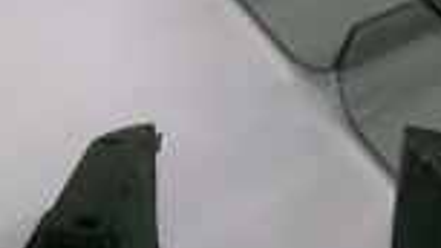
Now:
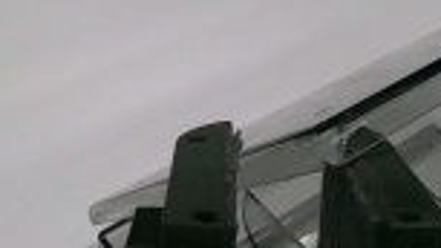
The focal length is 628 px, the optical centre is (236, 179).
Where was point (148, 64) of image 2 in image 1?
out of view
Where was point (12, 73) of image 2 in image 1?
out of view
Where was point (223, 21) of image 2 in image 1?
out of view
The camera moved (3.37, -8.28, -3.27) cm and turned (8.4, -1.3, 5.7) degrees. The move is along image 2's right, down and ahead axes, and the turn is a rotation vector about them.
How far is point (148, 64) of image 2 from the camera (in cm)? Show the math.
Same point in image 1: out of view, so can't triangulate
Depth ≈ 31.6 cm
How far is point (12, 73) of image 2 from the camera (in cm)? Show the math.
Same point in image 1: out of view, so can't triangulate
Depth ≈ 30.1 cm
